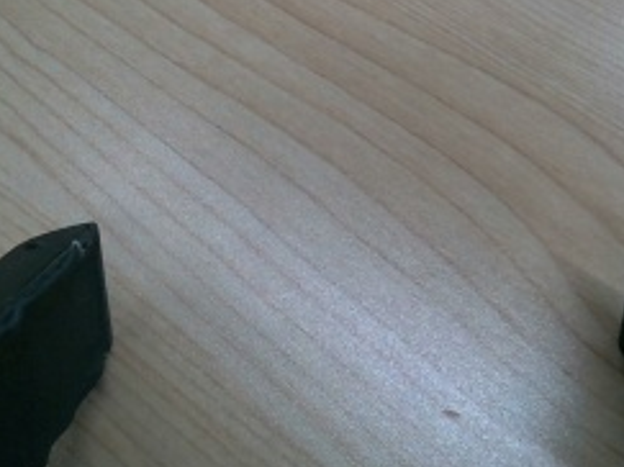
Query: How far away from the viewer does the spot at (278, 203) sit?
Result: 4.4 in
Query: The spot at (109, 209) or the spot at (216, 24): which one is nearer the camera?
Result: the spot at (109, 209)
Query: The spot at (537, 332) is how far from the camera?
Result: 3.9 in
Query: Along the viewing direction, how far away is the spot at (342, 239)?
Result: 4.2 in
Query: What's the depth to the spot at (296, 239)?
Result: 4.2 in
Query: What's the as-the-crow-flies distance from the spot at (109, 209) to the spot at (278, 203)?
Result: 1.3 in
